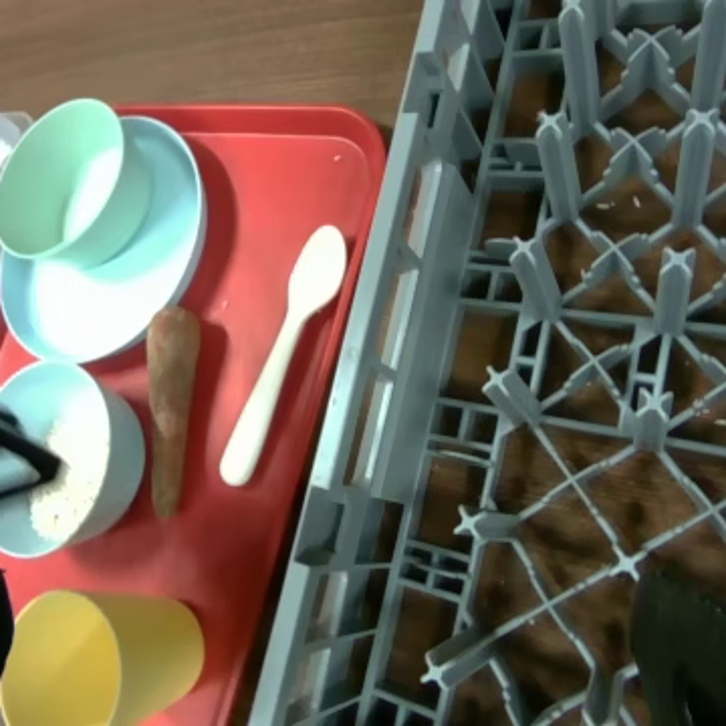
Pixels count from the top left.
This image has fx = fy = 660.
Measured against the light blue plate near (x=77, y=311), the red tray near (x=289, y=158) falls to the right in the image.
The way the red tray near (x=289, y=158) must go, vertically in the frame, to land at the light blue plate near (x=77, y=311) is down.
